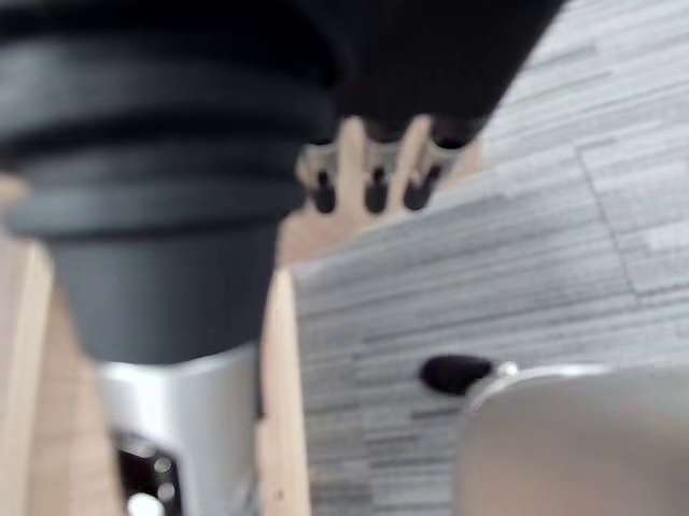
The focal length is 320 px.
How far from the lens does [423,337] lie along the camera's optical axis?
60.3 cm

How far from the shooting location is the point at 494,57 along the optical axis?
77mm

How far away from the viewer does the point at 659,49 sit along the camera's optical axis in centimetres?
61.6

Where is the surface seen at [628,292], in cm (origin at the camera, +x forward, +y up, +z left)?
(51.8, -3.7, -47.0)

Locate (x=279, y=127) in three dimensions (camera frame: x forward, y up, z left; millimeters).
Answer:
(60, 26, 10)

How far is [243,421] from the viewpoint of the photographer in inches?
3.66

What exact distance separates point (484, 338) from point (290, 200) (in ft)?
1.90

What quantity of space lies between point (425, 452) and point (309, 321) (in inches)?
12.62

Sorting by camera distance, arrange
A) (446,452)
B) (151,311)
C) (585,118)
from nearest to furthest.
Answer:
(151,311)
(446,452)
(585,118)

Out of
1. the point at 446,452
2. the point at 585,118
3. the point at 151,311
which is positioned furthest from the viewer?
the point at 585,118

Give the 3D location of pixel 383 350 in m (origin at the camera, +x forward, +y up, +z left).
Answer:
(0.620, -0.155, -0.092)

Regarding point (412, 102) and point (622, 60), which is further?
point (622, 60)

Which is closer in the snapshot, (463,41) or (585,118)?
(463,41)

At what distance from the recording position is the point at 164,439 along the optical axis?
6.0cm

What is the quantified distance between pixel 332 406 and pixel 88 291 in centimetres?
61.4

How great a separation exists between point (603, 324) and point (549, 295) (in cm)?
8.5

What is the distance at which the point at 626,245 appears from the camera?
0.54 metres

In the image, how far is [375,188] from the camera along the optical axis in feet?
0.54

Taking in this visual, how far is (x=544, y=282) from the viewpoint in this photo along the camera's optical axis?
563mm

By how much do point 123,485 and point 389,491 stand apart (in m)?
0.60

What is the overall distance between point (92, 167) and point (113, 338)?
1.44 inches

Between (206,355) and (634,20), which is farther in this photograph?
(634,20)

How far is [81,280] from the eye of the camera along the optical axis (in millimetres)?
67
